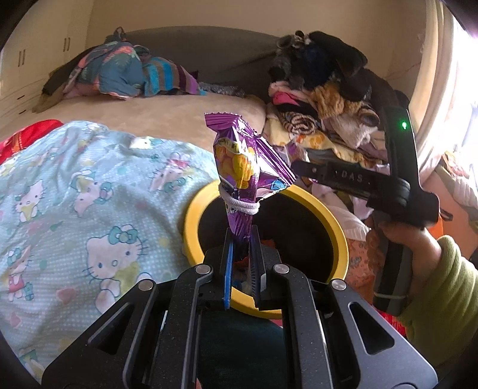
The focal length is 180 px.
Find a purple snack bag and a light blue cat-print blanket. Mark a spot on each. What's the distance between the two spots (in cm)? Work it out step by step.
Purple snack bag: pixel (251, 171), depth ~ 8.7 cm
Light blue cat-print blanket: pixel (93, 201), depth ~ 24.3 cm
Difference in the image plane ~ 25.7 cm
Depth difference = 24.3 - 8.7 = 15.6 cm
Total distance = sqrt(difference in the image plane**2 + depth difference**2) = sqrt(25.7**2 + 15.6**2) = 30.1 cm
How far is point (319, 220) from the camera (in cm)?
33.7
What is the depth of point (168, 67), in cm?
91.1
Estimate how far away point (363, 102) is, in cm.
72.8
